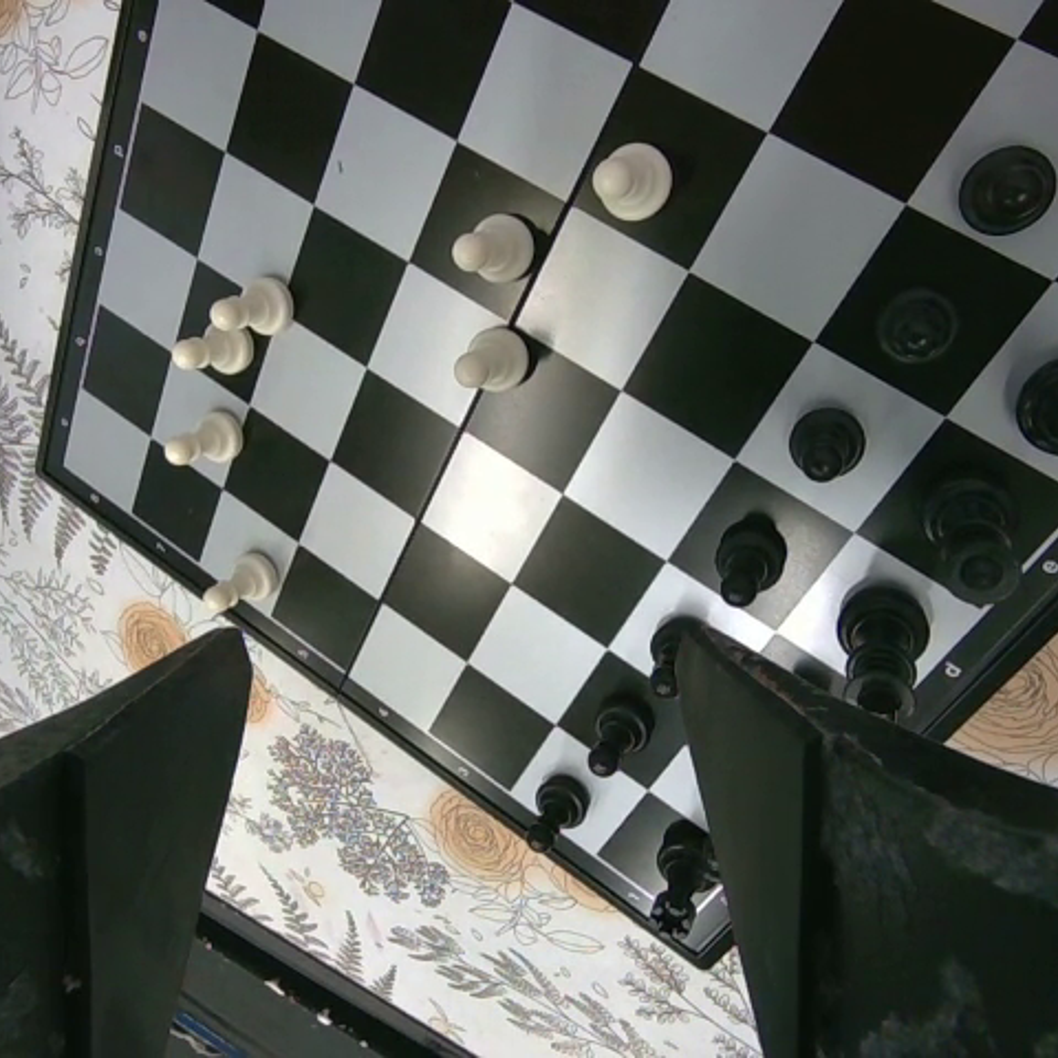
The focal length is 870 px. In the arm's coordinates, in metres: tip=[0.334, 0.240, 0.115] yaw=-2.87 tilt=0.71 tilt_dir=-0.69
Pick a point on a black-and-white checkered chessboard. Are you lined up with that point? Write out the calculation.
Black-and-white checkered chessboard: at (486, 556)
Where the gripper would land if lowered vertically: (609, 521)
Gap right in the picture ≈ -0.035 m
Gap up in the picture ≈ -0.015 m
Picture right, in the arm's axes = (cos(yaw), sin(yaw)) = (cos(-2.87), sin(-2.87)) = (-0.963, -0.268)
Picture up, in the arm's axes = (-sin(yaw), cos(yaw)) = (0.268, -0.963)
Move = gap right × picture right + gap up × picture up = -0.035 × (-0.963, -0.268) + (-0.015) × (0.268, -0.963) = (0.030, 0.024) m
Goal = tip + move = (0.334, 0.240) + (0.030, 0.024) = (0.364, 0.264) m
Distance to move = √(0.030² + 0.024²) = 0.038 m
Lined up (within 0.02 m)? 0.038 ≥ 0.02, so no
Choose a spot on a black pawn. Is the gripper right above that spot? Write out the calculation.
Black pawn: at (563, 803)
Where the gripper would land if lowered vertically: (609, 521)
Gap right in the picture ≈ -0.010 m
Gap up in the picture ≈ -0.087 m
Picture right, in the arm's axes = (cos(yaw), sin(yaw)) = (cos(-2.87), sin(-2.87)) = (-0.963, -0.268)
Picture up, in the arm's axes = (-sin(yaw), cos(yaw)) = (0.268, -0.963)
Move = gap right × picture right + gap up × picture up = -0.010 × (-0.963, -0.268) + (-0.087) × (0.268, -0.963) = (-0.014, 0.086) m
Goal = tip + move = (0.334, 0.240) + (-0.014, 0.086) = (0.320, 0.326) m
Distance to move = √((-0.014)² + 0.086²) = 0.087 m
Lined up (within 0.02 m)? 0.087 ≥ 0.02, so no
